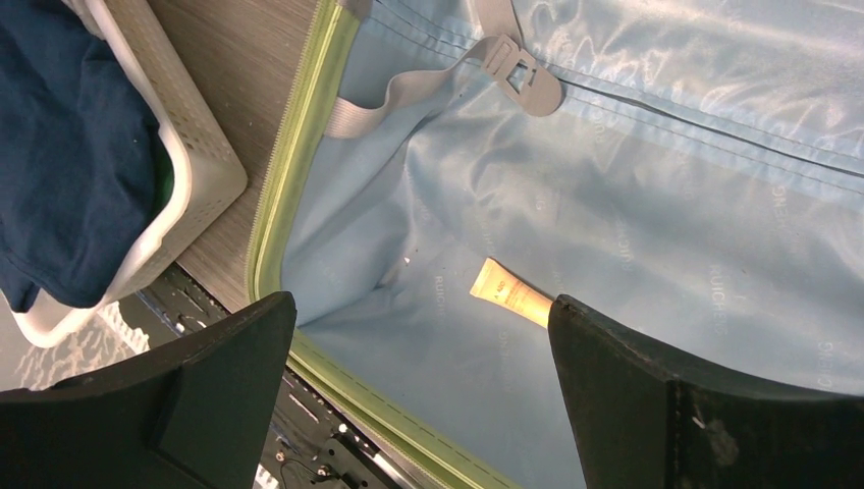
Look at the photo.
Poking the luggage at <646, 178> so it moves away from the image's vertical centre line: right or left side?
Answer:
left
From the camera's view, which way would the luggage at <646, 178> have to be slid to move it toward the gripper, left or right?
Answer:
left
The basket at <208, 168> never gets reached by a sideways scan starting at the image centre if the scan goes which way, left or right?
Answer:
right
